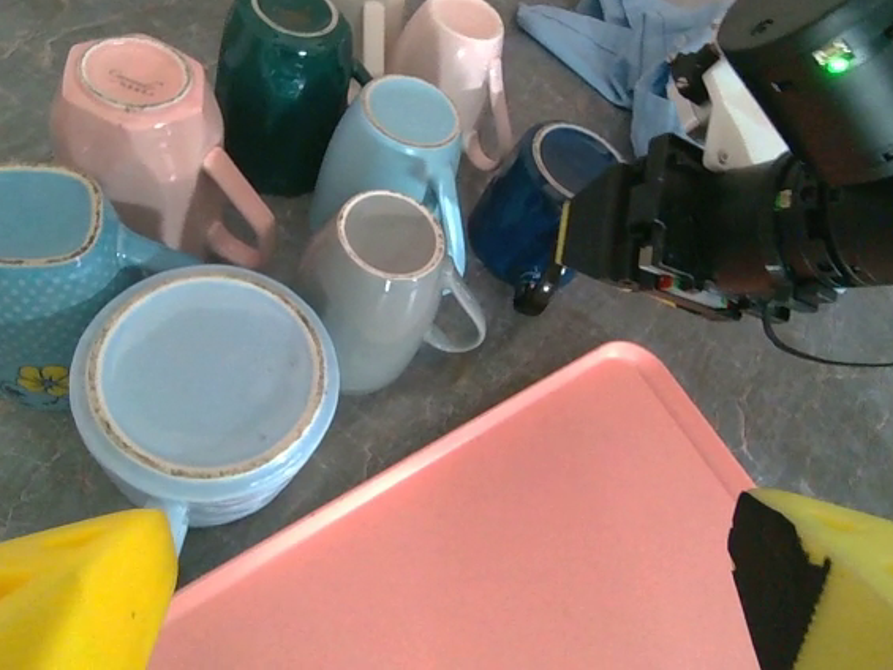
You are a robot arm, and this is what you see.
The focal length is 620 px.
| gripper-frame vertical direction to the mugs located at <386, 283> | Down. |
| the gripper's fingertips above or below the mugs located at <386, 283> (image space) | Below. |
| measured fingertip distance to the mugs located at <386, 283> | 18.9 centimeters. |
